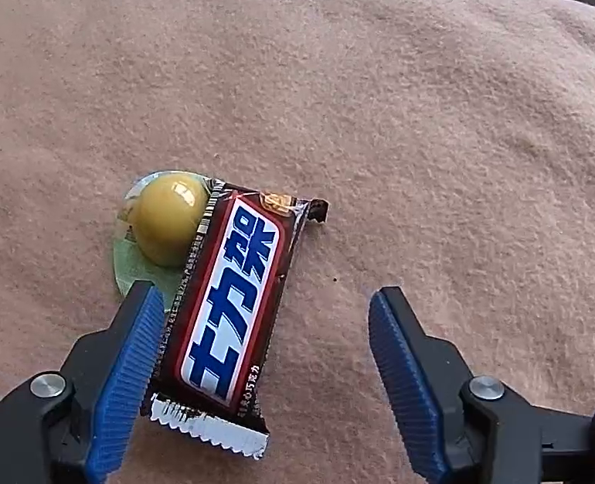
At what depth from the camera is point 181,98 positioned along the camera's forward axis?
0.173 metres

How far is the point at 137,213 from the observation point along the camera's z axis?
0.141 metres

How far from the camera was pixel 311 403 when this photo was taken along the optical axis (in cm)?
13.2

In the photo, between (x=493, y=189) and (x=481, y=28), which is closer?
(x=493, y=189)

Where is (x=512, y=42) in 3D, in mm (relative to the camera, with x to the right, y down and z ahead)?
(89, -77, 167)

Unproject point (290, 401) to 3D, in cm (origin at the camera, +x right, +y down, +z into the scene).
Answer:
(-0.2, 4.6, 13.3)

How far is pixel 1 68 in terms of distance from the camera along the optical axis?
0.626 ft

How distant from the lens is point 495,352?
13.1 cm

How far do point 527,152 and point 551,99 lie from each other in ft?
0.090

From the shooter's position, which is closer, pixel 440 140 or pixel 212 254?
pixel 212 254

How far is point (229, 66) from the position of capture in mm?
176

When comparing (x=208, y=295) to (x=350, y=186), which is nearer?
(x=208, y=295)

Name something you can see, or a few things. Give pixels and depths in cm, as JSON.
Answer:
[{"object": "chocolate bar", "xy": [232, 303], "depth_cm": 12.4}, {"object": "round yellow candy", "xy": [170, 217], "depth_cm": 13.7}, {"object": "pink-covered tabletop", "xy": [528, 165], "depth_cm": 15.0}]

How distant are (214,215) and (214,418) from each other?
0.184 ft

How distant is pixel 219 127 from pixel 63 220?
6.7cm

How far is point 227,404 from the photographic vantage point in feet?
0.390

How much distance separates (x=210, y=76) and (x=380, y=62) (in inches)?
2.62

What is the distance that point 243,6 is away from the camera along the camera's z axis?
0.188 meters
